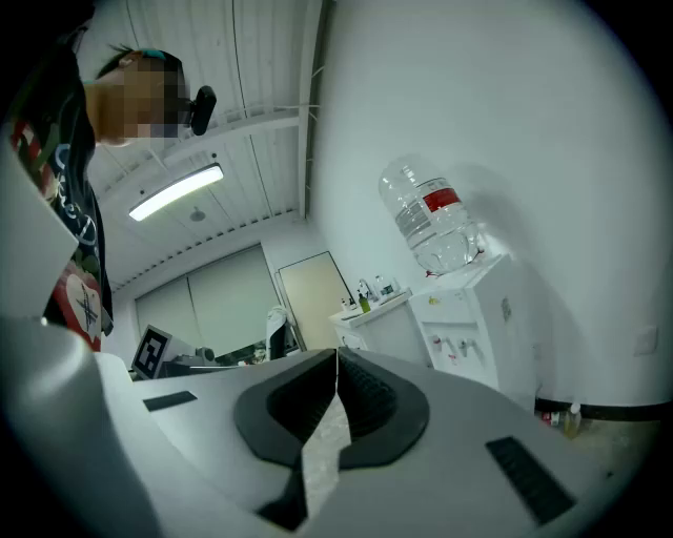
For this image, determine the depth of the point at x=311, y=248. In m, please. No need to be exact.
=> Somewhere near 2.54 metres.
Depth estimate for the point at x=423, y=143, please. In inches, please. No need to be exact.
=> 22 inches.
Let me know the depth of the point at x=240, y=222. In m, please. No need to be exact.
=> I'd estimate 2.40 metres.
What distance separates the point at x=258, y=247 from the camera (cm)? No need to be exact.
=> 266 centimetres, roughly.
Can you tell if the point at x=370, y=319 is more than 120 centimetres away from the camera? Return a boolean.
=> False
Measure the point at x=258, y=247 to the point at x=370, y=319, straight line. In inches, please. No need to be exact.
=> 97 inches or so.
